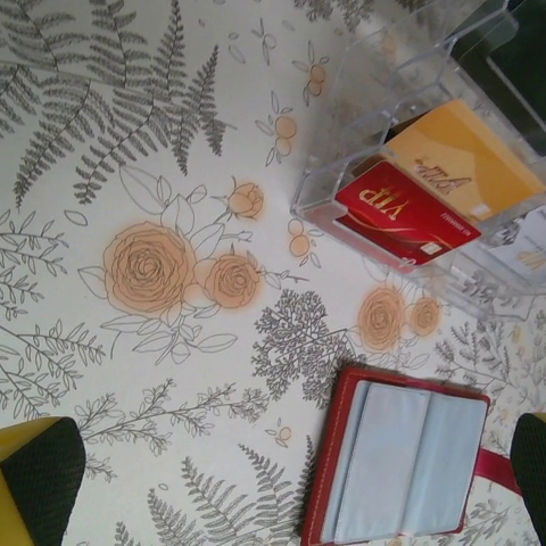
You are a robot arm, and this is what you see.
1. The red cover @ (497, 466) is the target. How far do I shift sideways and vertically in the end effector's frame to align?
The in-plane displacement from the gripper axis to the red cover @ (497, 466) amounts to 15.7 cm to the right and 20.6 cm down.
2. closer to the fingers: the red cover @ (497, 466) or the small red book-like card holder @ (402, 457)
It would be the small red book-like card holder.
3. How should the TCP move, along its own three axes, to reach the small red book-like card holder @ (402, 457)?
You'd move 7.0 cm to the right, 15.5 cm down and 13.2 cm forward.
